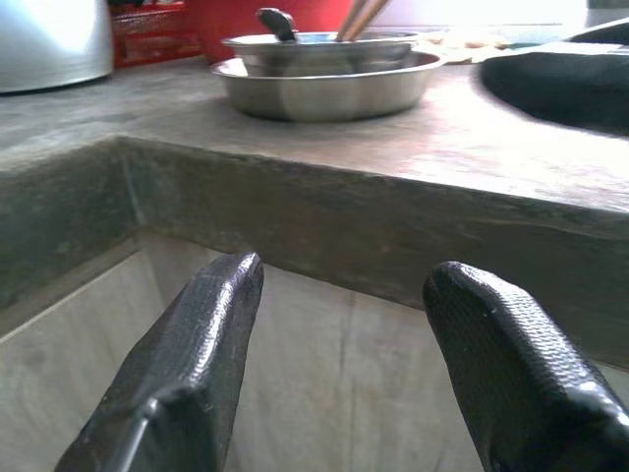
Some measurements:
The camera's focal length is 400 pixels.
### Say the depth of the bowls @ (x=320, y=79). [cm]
approx. 25.4 cm

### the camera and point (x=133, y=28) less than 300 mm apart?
no

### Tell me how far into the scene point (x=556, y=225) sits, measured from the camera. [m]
approx. 0.167 m

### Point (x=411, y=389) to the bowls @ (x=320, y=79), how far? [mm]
approx. 231 mm

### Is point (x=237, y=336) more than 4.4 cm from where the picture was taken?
yes

